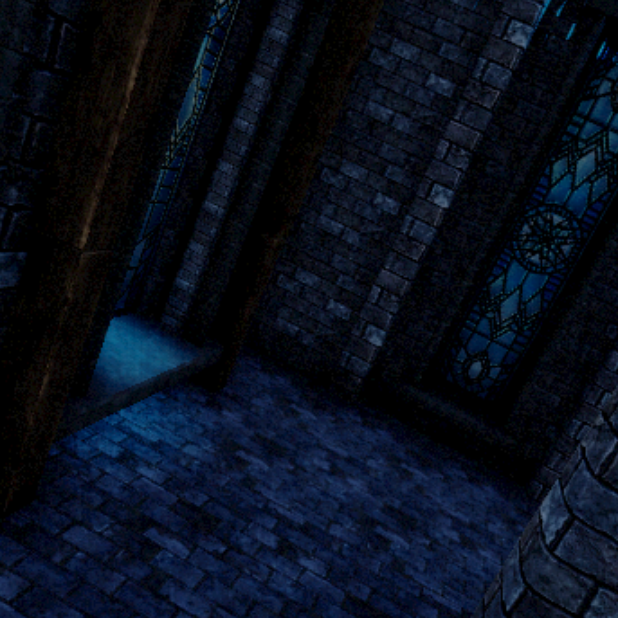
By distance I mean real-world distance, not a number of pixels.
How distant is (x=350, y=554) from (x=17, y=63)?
13.3ft

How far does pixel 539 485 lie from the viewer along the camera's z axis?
7.06m

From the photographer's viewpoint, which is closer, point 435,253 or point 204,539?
point 204,539

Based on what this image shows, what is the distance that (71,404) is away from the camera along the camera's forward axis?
13.7ft

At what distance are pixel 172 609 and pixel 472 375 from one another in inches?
205

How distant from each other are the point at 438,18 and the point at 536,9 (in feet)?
3.56

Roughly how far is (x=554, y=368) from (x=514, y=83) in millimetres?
3506

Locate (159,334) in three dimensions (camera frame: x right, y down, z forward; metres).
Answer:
(-1.41, 0.26, 5.74)

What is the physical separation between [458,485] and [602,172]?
165 inches

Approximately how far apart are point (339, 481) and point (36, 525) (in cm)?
282

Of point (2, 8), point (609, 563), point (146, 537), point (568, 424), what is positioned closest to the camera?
point (609, 563)

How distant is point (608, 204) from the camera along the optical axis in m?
6.84

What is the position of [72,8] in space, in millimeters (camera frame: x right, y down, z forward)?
(-1117, -1440, 3012)

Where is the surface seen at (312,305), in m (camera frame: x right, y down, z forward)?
(0.08, -0.03, 7.77)

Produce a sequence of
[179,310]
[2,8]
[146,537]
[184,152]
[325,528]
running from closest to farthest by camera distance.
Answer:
[2,8]
[146,537]
[325,528]
[184,152]
[179,310]

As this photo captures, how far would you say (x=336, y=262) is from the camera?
759 centimetres

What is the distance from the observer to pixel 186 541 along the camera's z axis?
420 centimetres

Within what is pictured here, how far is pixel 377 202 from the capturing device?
731cm

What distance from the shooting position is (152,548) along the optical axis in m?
4.02

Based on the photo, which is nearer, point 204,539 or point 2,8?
point 2,8

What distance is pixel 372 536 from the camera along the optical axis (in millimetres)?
5085

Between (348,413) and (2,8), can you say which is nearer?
(2,8)

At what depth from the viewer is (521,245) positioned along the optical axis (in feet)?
23.7
